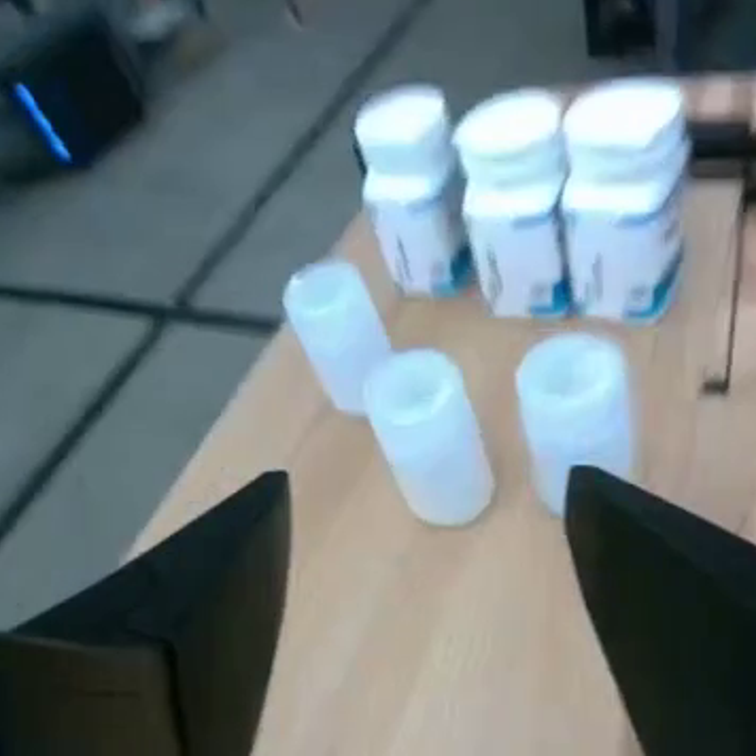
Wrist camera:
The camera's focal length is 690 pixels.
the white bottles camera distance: 24.6 centimetres.
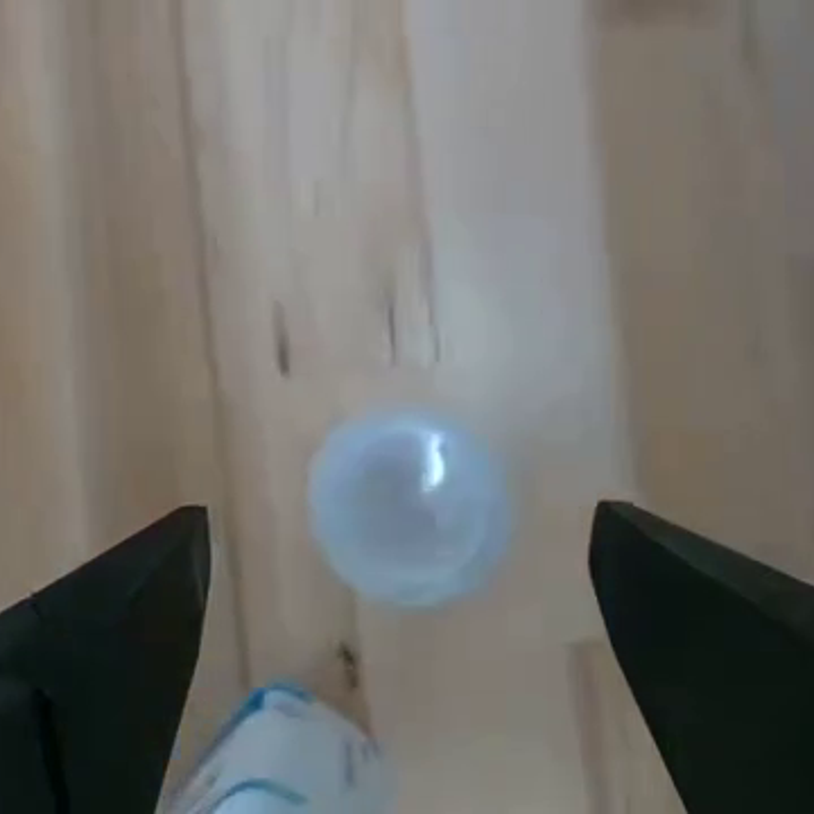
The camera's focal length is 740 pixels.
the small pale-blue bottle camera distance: 17.3 centimetres.
